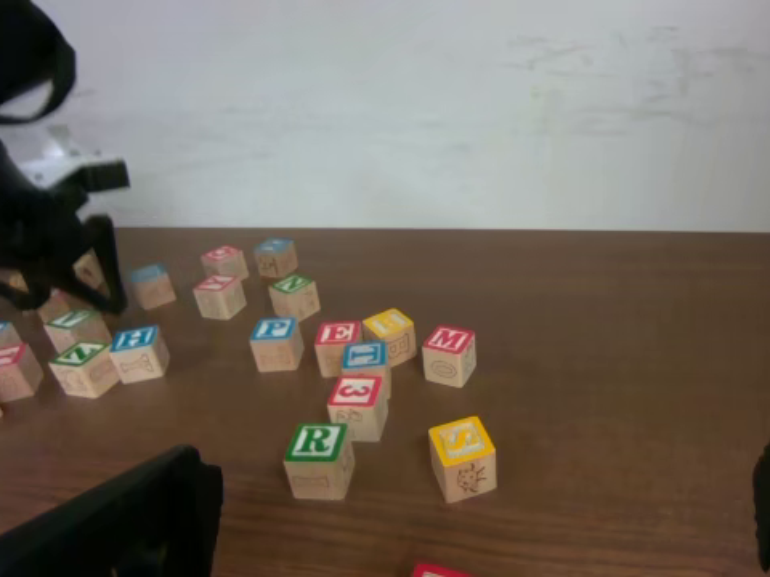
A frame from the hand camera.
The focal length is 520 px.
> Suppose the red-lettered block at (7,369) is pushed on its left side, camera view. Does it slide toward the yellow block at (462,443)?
yes
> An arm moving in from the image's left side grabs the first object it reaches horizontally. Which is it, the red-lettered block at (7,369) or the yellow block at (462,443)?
the red-lettered block
